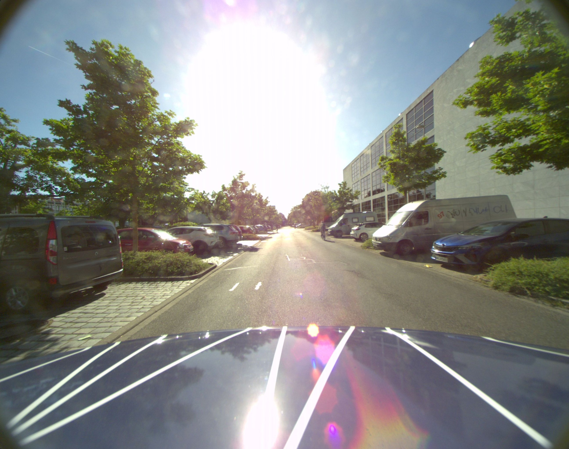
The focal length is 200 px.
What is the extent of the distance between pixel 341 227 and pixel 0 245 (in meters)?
20.1

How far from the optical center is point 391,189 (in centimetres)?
2922

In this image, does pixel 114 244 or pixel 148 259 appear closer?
pixel 114 244

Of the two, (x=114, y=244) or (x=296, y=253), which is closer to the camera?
(x=114, y=244)

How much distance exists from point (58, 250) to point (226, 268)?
4897 millimetres

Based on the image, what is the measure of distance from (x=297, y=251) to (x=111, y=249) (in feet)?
26.1

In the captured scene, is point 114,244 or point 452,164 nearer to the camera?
point 114,244

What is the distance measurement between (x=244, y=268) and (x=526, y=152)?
28.8 ft

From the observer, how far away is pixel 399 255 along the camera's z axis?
9.06m

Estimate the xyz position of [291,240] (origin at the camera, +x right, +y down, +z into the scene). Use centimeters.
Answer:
(53, 121, 1789)

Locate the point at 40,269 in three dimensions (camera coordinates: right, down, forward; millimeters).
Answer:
(-4362, 770, 3553)

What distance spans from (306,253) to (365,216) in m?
12.7

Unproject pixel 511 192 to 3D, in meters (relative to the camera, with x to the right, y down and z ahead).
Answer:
(15.54, -2.36, 13.77)

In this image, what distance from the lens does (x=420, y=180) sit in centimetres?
1138

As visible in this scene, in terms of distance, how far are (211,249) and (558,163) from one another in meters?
12.2

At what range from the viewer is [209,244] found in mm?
10683

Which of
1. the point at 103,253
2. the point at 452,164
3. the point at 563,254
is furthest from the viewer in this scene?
the point at 452,164

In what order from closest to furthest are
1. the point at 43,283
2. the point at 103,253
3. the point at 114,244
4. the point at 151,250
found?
1. the point at 43,283
2. the point at 103,253
3. the point at 114,244
4. the point at 151,250

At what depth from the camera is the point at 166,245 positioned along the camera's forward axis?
836cm

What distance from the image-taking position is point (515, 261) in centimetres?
473

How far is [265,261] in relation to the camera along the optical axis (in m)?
8.94

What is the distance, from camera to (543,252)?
17.7 feet

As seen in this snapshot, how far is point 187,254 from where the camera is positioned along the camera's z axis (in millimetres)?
8850
